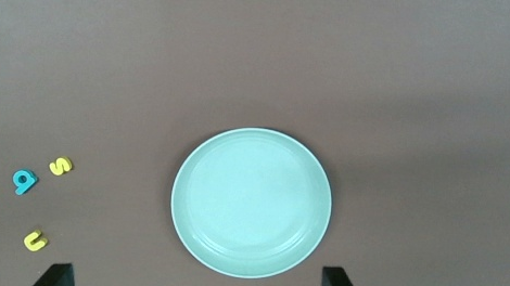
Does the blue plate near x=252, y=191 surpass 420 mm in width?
no
